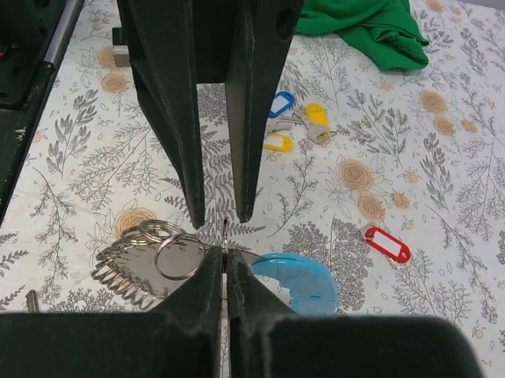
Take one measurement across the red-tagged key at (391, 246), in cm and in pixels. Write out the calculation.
Physical size ≈ 5.3 cm
Opposite edges: (362, 228), (409, 258)
Apparent size = √((409 − 362)² + (258 − 228)²) = 56 px
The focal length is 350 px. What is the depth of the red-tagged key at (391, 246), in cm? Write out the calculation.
Distance = focal length × physical size ÷ apparent size = 350 × 5.3 ÷ 56 = 33.1 cm
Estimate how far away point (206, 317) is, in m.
0.08
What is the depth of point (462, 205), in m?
0.38
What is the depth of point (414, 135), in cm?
41.4
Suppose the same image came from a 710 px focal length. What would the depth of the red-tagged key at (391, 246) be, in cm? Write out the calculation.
Distance = focal length × physical size ÷ apparent size = 710 × 5.3 ÷ 56 = 67.2 cm
